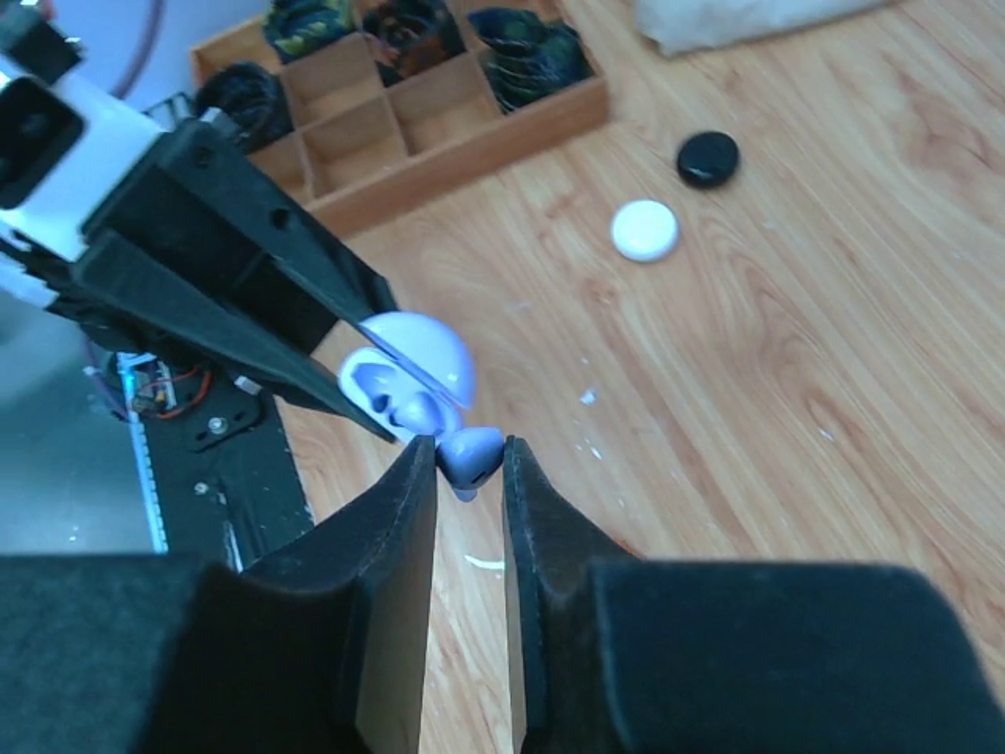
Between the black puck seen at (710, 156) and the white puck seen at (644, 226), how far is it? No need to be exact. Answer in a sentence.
The vector from the white puck seen at (644, 226) to the black puck seen at (710, 156) has a length of 80 millimeters.
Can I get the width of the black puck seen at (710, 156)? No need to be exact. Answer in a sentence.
In reality, the black puck seen at (710, 156) is 46 millimeters wide.
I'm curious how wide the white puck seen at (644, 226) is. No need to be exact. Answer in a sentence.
From the image, the width of the white puck seen at (644, 226) is estimated at 50 millimeters.
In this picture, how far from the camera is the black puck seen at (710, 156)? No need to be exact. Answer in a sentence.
The distance from the camera to the black puck seen at (710, 156) comes out to 473 millimeters.
